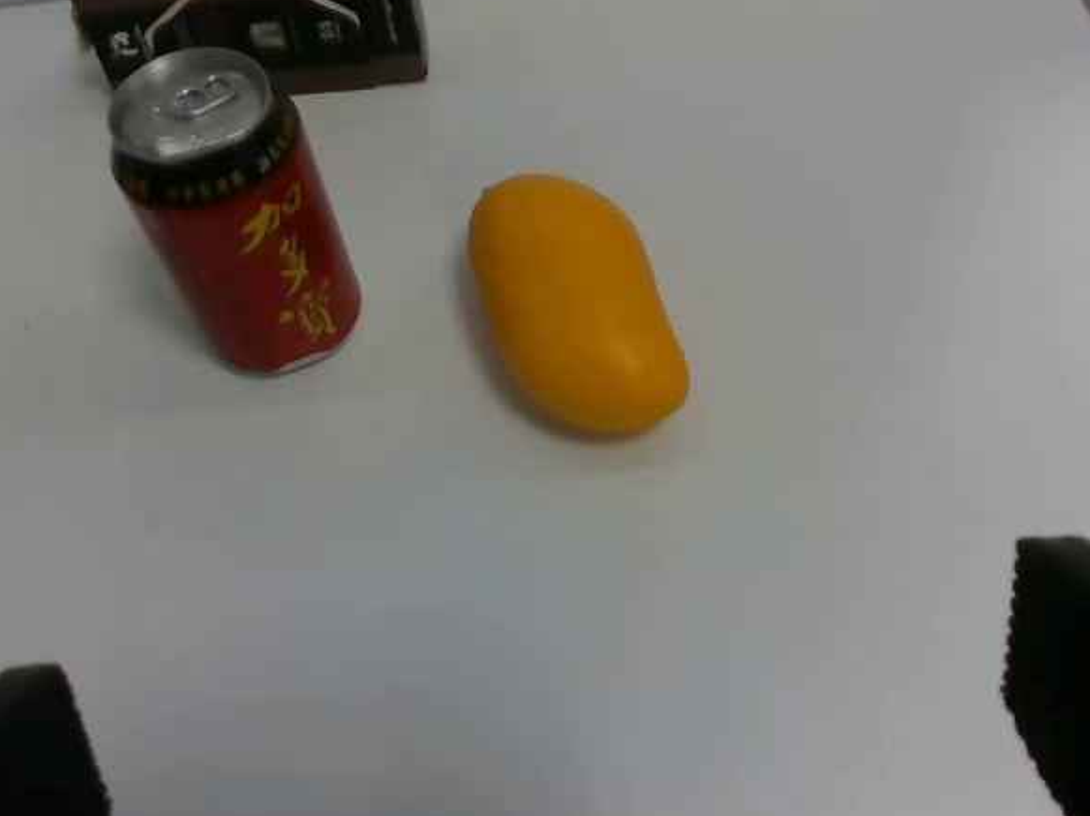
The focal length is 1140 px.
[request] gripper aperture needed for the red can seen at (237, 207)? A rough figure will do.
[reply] 6 cm
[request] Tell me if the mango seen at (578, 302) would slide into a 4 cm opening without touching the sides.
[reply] no
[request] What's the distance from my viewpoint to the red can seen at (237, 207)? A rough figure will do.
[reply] 38 cm
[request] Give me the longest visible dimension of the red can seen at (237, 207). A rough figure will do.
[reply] 12 cm
